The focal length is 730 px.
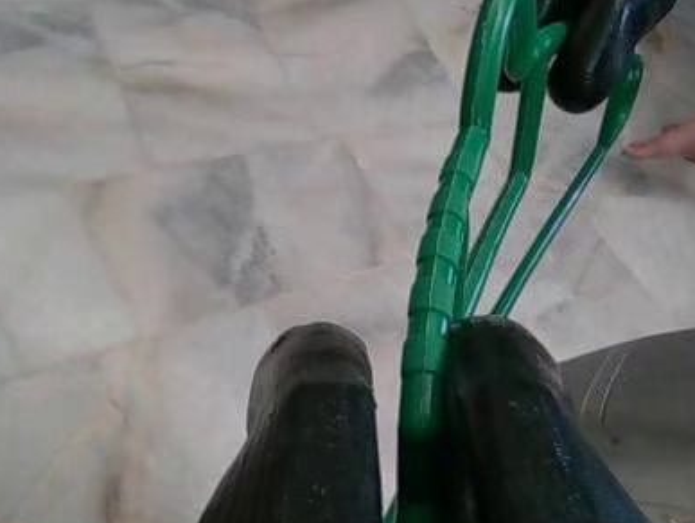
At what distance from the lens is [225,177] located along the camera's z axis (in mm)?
1098

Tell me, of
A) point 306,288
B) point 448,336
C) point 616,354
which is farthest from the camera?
point 306,288

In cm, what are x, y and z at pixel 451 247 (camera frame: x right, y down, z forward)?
(1.4, -0.2, 10.1)

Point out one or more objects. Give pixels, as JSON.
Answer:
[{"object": "hanger", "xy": [453, 279]}]

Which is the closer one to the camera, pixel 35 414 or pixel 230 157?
pixel 35 414

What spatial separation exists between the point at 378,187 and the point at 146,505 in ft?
2.002

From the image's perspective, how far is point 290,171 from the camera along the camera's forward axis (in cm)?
114.3

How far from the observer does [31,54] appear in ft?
3.672

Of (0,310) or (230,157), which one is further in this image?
(230,157)

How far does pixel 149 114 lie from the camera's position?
1.124 meters

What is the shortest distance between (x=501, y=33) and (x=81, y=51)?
1.169 metres

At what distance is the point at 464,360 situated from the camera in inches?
3.11

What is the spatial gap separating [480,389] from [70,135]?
42.68 inches

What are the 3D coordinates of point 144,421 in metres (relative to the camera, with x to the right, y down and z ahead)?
(-0.242, 0.192, 0.857)

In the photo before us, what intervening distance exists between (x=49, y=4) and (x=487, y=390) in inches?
50.95

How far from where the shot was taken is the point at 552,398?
0.073 meters

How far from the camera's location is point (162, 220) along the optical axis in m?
1.023

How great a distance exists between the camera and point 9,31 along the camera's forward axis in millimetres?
1134
